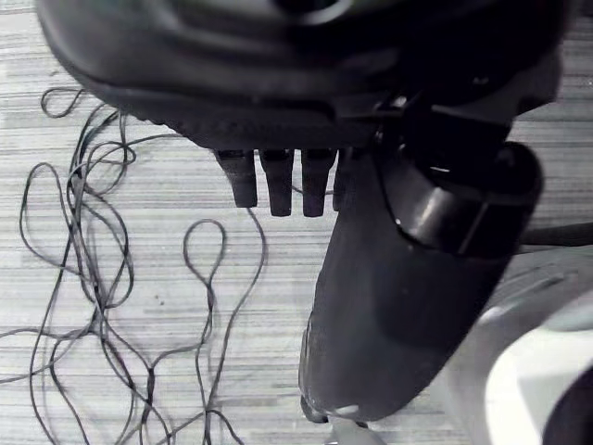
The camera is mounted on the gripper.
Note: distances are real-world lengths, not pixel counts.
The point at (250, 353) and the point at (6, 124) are 744 millimetres apart.
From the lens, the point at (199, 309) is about 591 millimetres away.
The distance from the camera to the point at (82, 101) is 611 millimetres.
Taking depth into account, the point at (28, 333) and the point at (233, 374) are 444 millimetres apart.
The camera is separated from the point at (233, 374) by 589 millimetres.
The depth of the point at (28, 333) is 581 millimetres.
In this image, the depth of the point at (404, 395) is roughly 85 millimetres.
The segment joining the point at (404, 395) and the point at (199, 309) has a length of 580 millimetres.
